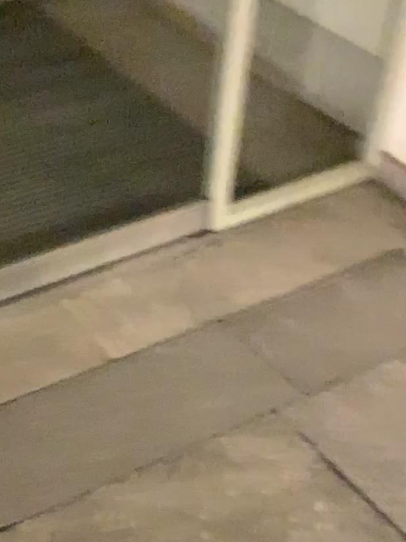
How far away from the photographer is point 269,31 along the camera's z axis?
3956 mm

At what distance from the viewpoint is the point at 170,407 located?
2.62 m

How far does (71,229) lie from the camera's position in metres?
3.23

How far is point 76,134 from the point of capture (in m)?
3.69

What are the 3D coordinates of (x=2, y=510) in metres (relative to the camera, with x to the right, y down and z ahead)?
(-0.45, 0.54, 2.30)

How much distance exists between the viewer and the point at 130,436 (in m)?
2.52

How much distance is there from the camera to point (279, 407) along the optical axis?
2.65 m

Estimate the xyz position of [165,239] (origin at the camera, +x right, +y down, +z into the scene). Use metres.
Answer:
(-0.12, -0.10, 3.21)

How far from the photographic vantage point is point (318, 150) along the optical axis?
3.75 meters

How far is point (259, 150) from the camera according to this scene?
369 centimetres

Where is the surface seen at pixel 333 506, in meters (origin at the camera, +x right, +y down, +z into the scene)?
(0.30, 0.54, 2.40)

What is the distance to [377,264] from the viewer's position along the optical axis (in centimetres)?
321
